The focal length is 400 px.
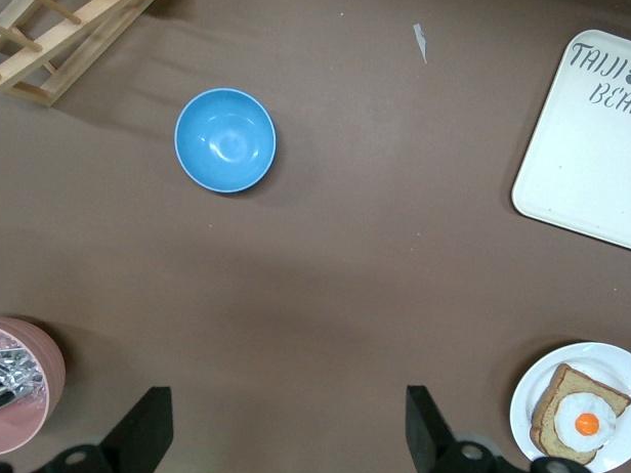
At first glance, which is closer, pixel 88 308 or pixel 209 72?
pixel 209 72

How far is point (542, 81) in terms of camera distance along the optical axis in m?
0.551

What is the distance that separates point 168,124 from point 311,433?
52.4cm

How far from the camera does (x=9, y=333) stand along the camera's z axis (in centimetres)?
53.3

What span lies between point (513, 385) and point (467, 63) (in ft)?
1.605

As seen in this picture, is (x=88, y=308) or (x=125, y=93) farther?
(x=88, y=308)

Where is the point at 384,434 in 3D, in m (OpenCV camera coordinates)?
(0.112, 0.320, 0.631)

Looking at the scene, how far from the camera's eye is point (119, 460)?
112 millimetres

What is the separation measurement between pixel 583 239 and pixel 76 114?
0.760 m

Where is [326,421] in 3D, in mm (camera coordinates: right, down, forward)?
(17, 297, 629)

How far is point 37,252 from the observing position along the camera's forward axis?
597mm

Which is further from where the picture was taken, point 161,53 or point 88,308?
point 88,308

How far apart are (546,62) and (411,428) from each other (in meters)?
0.584

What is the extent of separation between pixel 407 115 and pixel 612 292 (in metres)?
0.411

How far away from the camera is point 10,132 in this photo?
572 millimetres

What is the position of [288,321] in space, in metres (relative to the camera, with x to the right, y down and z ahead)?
(-0.042, 0.131, 0.607)

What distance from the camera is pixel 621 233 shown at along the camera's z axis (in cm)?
57.8

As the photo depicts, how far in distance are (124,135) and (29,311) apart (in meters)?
0.316

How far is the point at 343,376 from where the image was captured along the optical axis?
0.618m

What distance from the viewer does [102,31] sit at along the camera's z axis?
53.4cm

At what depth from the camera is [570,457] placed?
595mm
